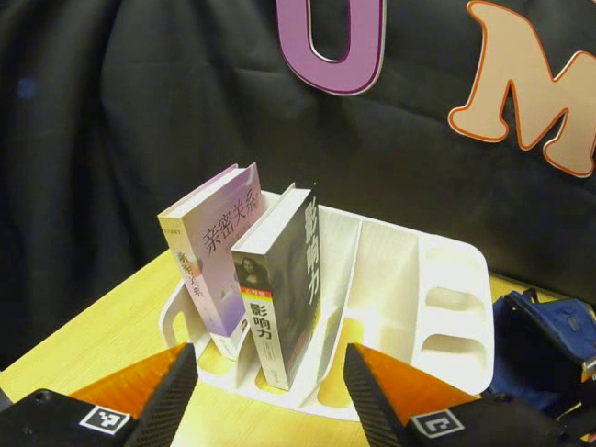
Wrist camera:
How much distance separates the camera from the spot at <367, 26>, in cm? It's 33.2 cm away.
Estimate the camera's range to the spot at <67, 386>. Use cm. Estimated at 23.7 cm.
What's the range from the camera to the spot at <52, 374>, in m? About 0.242 m from the camera.
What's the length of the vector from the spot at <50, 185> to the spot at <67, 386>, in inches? I'd say 19.2 in.
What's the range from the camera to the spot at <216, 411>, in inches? Approximately 10.8 in.
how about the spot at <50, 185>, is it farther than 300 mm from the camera Yes.
